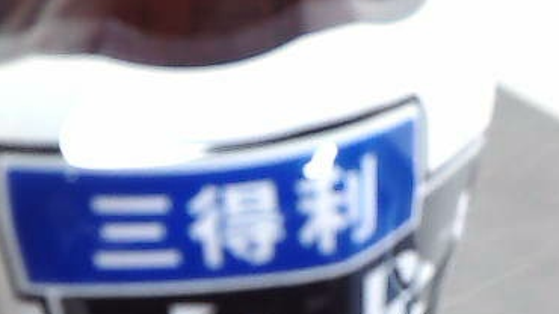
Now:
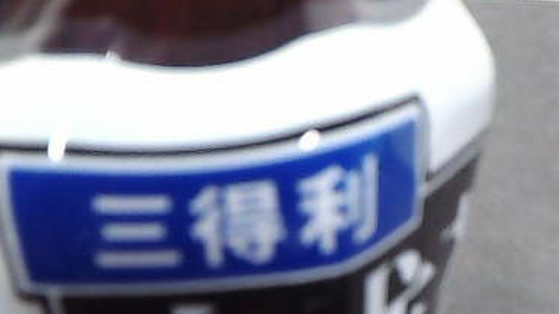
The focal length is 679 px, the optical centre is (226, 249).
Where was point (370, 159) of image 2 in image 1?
moved
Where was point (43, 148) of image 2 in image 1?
moved
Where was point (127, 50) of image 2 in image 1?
moved
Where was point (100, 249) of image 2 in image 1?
moved
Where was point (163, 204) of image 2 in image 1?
moved
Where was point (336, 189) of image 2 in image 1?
moved
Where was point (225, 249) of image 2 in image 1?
moved
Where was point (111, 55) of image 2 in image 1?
moved
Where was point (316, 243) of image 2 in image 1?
moved
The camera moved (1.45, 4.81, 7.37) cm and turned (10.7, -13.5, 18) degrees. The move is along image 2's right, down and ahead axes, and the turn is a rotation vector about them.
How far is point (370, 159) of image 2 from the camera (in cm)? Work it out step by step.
Same point in image 1: it moved, so can't triangulate
Depth ≈ 5.6 cm
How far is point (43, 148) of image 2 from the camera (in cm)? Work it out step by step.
Same point in image 1: it moved, so can't triangulate
Depth ≈ 5.3 cm
